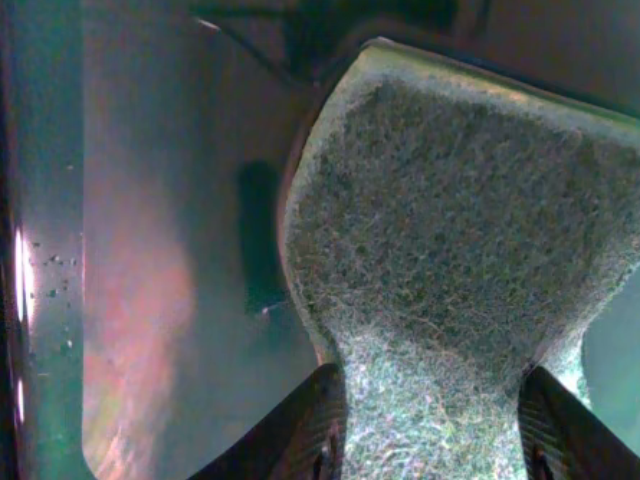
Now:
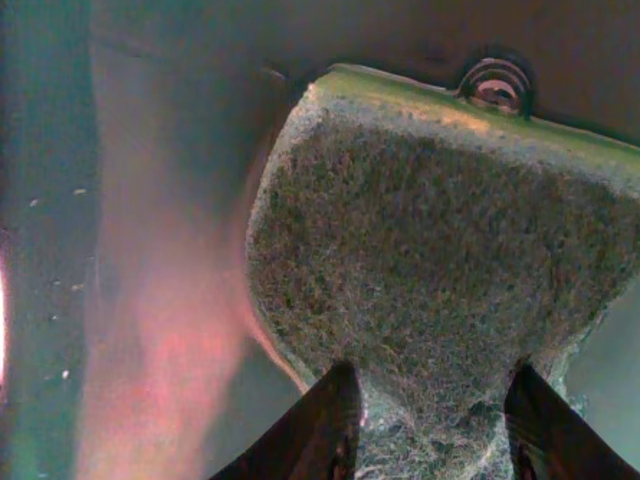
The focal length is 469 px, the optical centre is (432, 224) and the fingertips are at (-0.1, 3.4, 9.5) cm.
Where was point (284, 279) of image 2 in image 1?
[323, 249]
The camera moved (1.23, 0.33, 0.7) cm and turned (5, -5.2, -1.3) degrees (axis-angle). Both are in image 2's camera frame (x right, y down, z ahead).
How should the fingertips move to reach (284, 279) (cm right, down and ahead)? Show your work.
Match in image 1: (323, 249)
Lens distortion: small
Corrected for the turn = (323, 249) rotated by (-5, 5.2, 1.3) degrees = (365, 288)
Parallax in x = 365 − 284 = 81 px
Pixels from centre = 365 − 432 = -67 px
Depth = (focal length × move right − pixels from centre × move ahead) / parallax = (469 × 1.23 − (-67) × 0.7) / 81 = (576.87 − (-46.9)) / 81 = 623.77 / 81 = 7.7 cm
Right of the camera = (x − centre x) × depth / focal length = (284 − 432) × 7.7 / 469 = -2.4 cm
Down from the camera = (y − centre y) × depth / focal length = (279 − 224) × 7.7 / 469 = 0.9 cm
From the fingertips = (right, down, depth) − fingertips = (-2.4, 0.9, 7.7) − (-0.1, 3.4, 9.5) = (-2.3, -2.5, -1.8) cm
If I closed now, would that point be between the fingertips? no
